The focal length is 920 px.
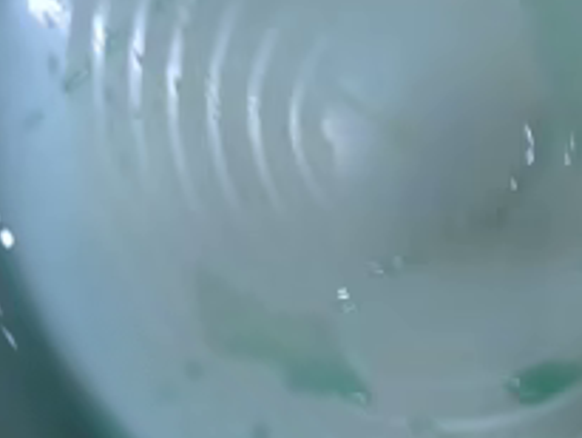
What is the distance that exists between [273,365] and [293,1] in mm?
58

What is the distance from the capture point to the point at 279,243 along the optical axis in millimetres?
154

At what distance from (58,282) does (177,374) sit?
0.025 meters

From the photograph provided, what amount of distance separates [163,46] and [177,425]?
6.2 cm

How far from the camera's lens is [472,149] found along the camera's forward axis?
139 mm

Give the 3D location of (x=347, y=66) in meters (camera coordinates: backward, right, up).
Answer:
(-0.146, 0.009, 0.023)

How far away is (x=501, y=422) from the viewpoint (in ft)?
0.453

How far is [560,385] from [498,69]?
1.90 inches

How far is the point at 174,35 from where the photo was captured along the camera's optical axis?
0.154 meters

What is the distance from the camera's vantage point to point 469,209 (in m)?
0.140

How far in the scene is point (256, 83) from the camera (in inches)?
5.97

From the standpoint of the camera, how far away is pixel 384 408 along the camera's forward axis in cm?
14.7

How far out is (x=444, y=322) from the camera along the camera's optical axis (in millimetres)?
142

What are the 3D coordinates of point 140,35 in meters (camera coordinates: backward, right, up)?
(-0.155, -0.022, 0.028)

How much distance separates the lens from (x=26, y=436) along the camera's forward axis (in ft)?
0.536

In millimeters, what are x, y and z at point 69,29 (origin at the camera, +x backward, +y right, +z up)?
(-158, -33, 29)

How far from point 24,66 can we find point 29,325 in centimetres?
4.2

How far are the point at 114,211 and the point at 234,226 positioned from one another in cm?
2.0
